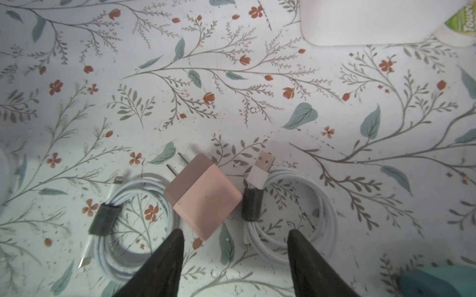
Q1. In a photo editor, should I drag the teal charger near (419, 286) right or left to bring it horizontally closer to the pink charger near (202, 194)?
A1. left

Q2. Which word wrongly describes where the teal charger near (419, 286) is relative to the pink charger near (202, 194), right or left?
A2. left

